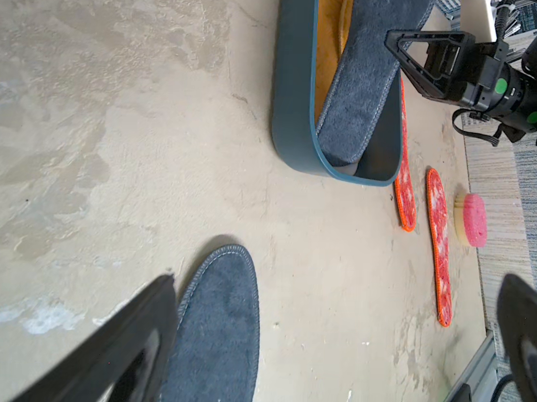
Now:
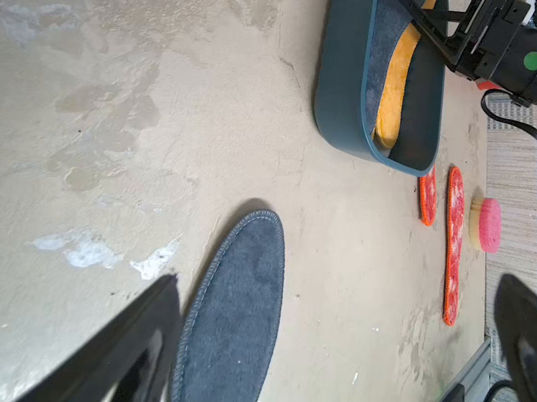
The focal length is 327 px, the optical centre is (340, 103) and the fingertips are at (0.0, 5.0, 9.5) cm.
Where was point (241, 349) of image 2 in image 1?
[220, 387]
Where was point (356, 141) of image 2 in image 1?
[317, 164]
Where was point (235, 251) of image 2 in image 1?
[203, 290]
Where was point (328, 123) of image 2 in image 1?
[289, 149]
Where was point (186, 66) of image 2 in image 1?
[133, 119]
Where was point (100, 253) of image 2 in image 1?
[59, 316]
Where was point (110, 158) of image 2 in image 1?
[61, 221]
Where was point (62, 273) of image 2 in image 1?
[20, 342]
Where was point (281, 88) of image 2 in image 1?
[237, 123]
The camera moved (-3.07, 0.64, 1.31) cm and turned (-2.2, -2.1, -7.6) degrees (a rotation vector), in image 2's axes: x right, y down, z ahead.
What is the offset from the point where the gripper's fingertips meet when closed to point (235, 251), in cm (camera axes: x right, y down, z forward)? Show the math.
In image 1: (203, 290)
Lens distortion: small
Without the rotation = (203, 290) rotated by (2.2, 2.1, 7.6) degrees = (198, 253)
Disparity in x = 198 − 235 = -37 px
Pixels from centre = 198 − 340 = -142 px
Depth = (focal length × move right − pixels from centre × move ahead) / disparity = (327 × (-3.07) − (-142) × 1.31) / (-37) = (-1003.89 − (-186.02)) / (-37) = -817.87 / (-37) = 22.1 cm
Right of the camera ≈ -7.0 cm
Down from the camera ≈ 9.4 cm
Offset = (right, down, depth) − fingertips = (-7.0, 9.4, 22.1) − (0.0, 5.0, 9.5) = (-7.0, 4.4, 12.6) cm
Between the fingers? no
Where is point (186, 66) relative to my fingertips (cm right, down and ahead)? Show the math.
In image 1: (133, 119)
Lens distortion: small
Without the rotation = (133, 119) rotated by (2.2, 2.1, 7.6) degrees = (150, 80)
Disparity in x = 150 − 186 = -36 px
Pixels from centre = 150 − 340 = -190 px
Depth = (focal length × move right − pixels from centre × move ahead) / disparity = (327 × (-3.07) − (-190) × 1.31) / (-36) = (-1003.89 − (-248.9)) / (-36) = -754.99 / (-36) = 21.0 cm
Right of the camera ≈ -9.8 cm
Down from the camera ≈ -2.2 cm
Offset = (right, down, depth) − fingertips = (-9.8, -2.2, 21.0) − (0.0, 5.0, 9.5) = (-9.8, -7.2, 11.5) cm
Between the fingers? no
